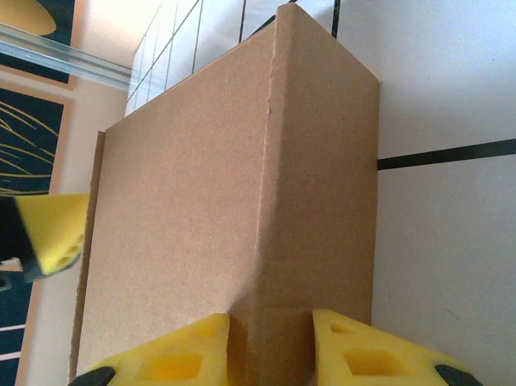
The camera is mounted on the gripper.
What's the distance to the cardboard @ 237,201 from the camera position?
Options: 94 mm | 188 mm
94 mm
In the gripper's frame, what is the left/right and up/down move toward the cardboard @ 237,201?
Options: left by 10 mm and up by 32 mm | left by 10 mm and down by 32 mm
left by 10 mm and up by 32 mm
